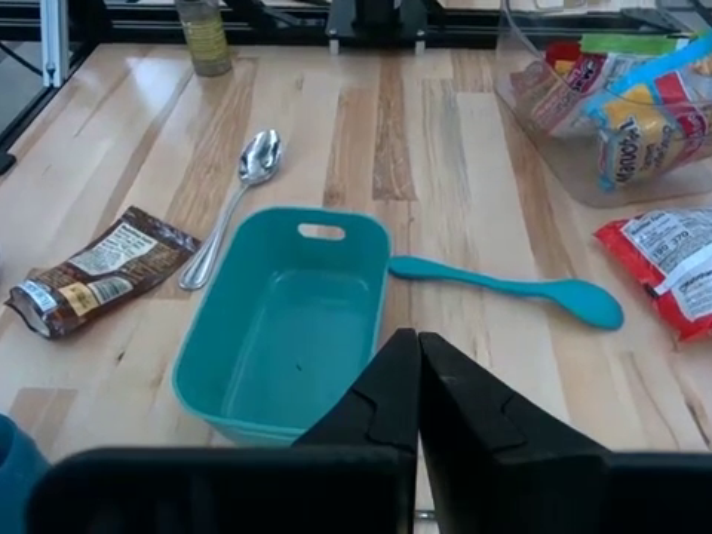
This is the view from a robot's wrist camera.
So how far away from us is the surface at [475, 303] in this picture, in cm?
around 35.4 centimetres
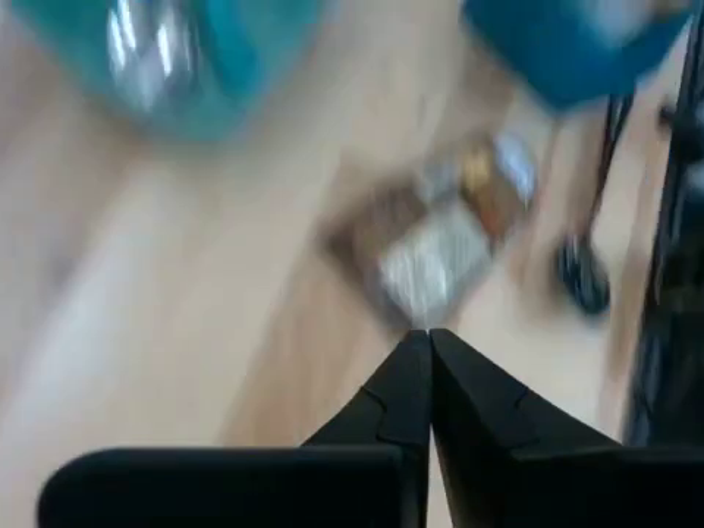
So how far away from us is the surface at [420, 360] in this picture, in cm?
around 8.6 centimetres
